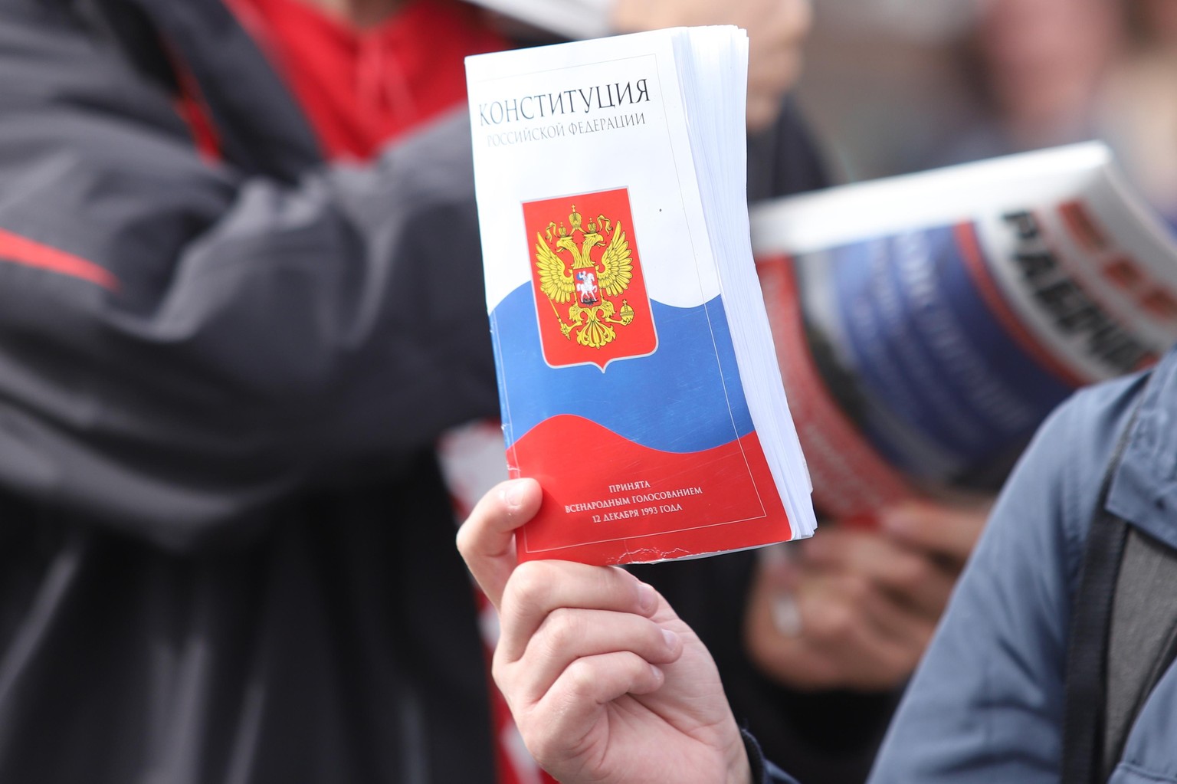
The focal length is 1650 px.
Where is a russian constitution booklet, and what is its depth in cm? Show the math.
Pixel: (631, 300)
Edge pixels: (588, 41), (673, 555)
Size in pixels = √((673 − 588)² + (555 − 41)²) = 521 px
Actual size ≈ 14.0 cm
Distance = focal length × actual size / size in pixels = 1650 × 14.0 / 521 = 44.3 cm
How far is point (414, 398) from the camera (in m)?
0.654
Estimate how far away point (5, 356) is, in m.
0.623
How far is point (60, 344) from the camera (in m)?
0.612
